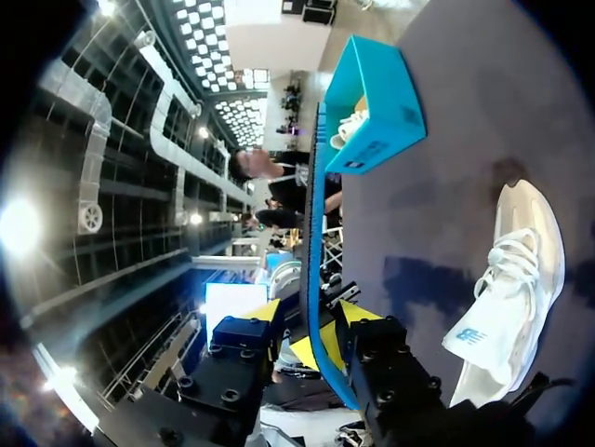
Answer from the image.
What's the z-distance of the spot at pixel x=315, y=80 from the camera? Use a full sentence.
The estimated depth of the spot at pixel x=315, y=80 from the camera is 498.2 centimeters.
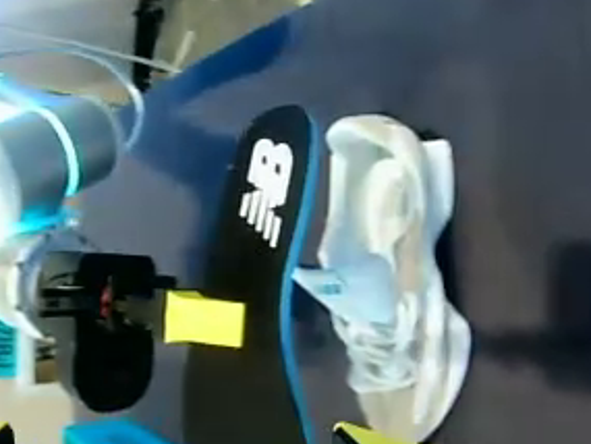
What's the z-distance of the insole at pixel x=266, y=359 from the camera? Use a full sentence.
The estimated depth of the insole at pixel x=266, y=359 from the camera is 19.8 centimeters.
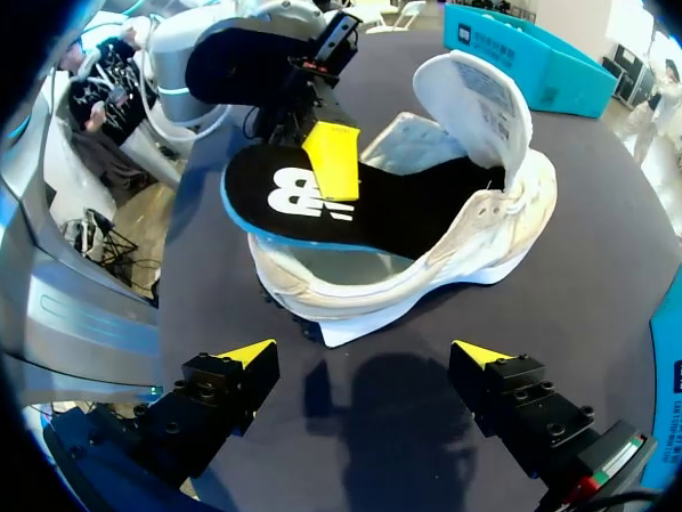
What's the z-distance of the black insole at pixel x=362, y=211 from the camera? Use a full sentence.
The estimated depth of the black insole at pixel x=362, y=211 from the camera is 11.4 centimeters.
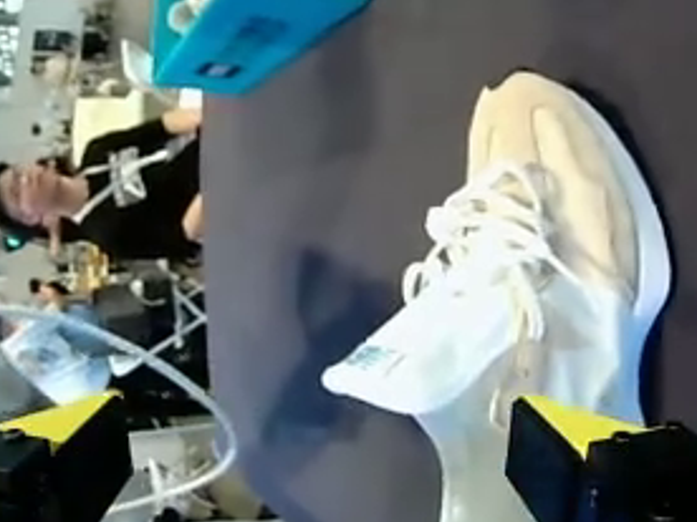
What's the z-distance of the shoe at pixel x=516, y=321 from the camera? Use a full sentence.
The estimated depth of the shoe at pixel x=516, y=321 from the camera is 22.2 centimeters.
